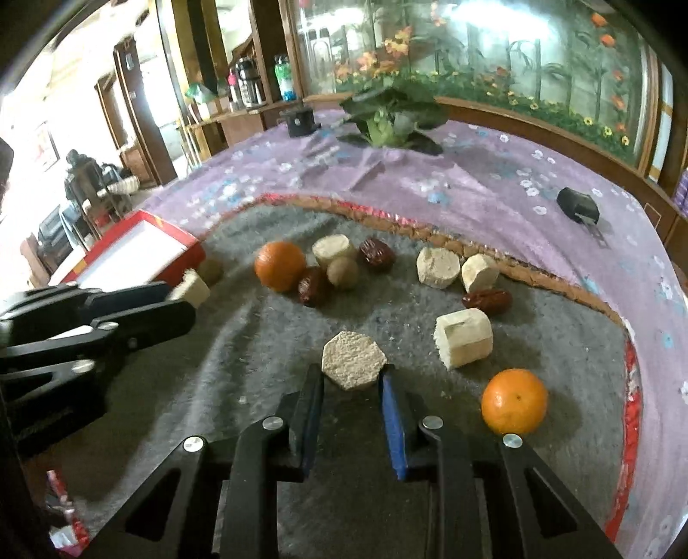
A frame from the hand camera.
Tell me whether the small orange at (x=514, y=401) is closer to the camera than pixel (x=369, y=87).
yes
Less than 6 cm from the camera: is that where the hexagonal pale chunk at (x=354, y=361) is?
no
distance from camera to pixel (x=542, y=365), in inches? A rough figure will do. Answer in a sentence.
Pixel (x=542, y=365) appears at a camera distance of 5 in.
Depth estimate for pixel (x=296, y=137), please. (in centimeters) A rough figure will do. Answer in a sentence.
The z-distance from the camera to pixel (x=296, y=137) is 45 cm.
